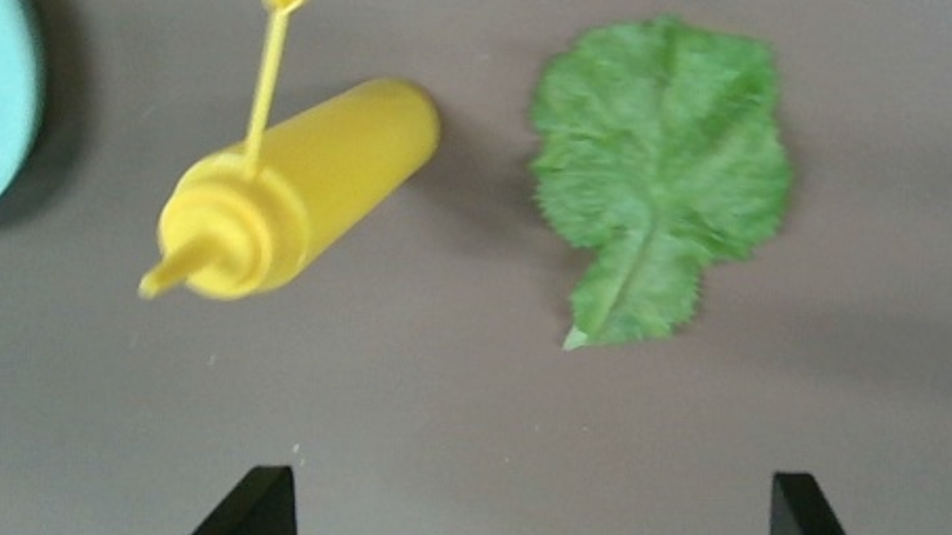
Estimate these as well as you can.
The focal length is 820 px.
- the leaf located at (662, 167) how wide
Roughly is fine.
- 11 centimetres.
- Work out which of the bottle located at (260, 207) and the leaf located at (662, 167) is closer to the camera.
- The bottle.
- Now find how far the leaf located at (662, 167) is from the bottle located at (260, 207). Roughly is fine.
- 18 centimetres.
